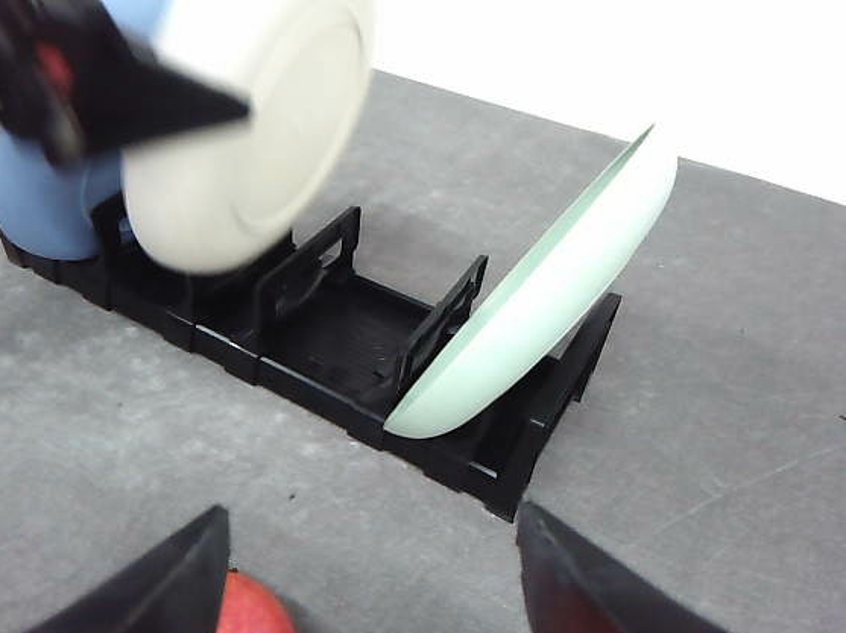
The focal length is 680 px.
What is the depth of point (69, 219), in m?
0.409
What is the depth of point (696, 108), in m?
0.643
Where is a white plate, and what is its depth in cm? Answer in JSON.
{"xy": [588, 246], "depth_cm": 25.9}
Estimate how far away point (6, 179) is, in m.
0.365
